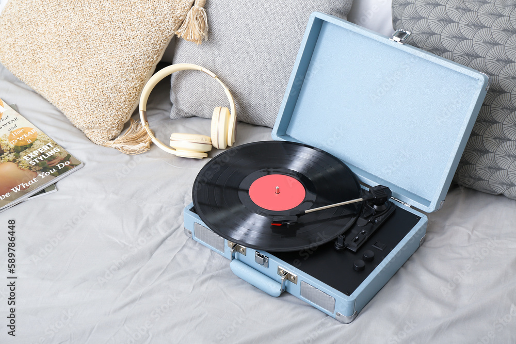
Does a 30 centimeters opening suffice to grasp the headphones at (192, 140) across its width?
Yes
i wonder if the light blue suitcase case at (372, 138) is wider than 60 centimeters
No
Figure out the length of the headphone ear cup at (220, 127).
8 centimeters
How wide is the headphone headband at (166, 74), so I know how far to open the claw?
18 centimeters
What is the length of the vinyl record at (276, 193) at its widest or tallest, whichever is longer?
28 centimeters
